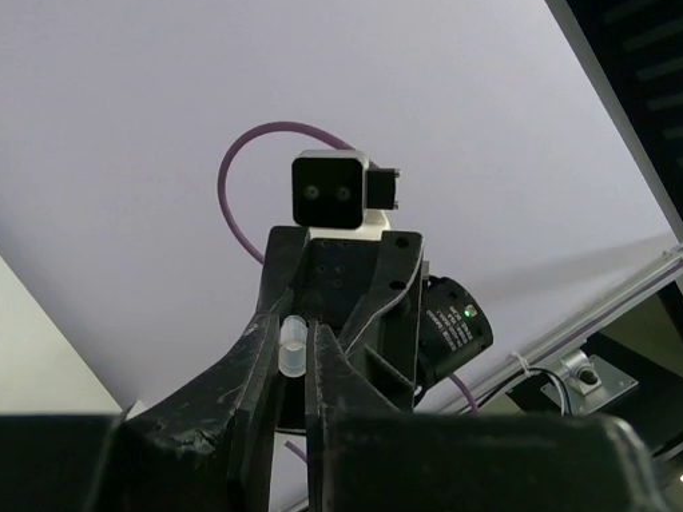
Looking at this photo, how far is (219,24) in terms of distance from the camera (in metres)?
0.748

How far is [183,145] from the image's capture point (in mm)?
762

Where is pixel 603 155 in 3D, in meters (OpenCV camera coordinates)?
(0.403, -0.154, 0.834)

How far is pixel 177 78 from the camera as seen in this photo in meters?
0.749

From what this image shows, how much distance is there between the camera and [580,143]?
0.827 metres

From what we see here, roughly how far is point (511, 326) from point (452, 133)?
1.048 ft

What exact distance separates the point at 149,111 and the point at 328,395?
0.753m

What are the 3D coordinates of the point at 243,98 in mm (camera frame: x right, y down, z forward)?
(-143, -229, 765)

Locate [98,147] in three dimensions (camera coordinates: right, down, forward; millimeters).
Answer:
(-354, -157, 747)

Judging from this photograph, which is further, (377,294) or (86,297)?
(86,297)

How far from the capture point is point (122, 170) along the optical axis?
29.71 inches

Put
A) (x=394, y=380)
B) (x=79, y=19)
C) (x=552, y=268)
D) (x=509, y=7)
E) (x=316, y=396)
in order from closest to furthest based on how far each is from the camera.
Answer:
1. (x=316, y=396)
2. (x=394, y=380)
3. (x=79, y=19)
4. (x=509, y=7)
5. (x=552, y=268)

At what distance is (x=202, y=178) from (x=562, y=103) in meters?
0.553

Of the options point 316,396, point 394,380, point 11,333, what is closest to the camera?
point 316,396

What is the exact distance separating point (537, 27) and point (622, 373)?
1.786 ft

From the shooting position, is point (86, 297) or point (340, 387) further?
point (86, 297)

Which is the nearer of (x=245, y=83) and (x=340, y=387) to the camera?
(x=340, y=387)

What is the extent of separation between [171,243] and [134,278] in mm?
78

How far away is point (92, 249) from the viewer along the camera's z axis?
30.00 inches

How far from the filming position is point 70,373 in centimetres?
68.3

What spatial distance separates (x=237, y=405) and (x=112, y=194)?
75.4 centimetres

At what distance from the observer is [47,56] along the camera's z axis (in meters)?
0.723

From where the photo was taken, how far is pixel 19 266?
0.750 m
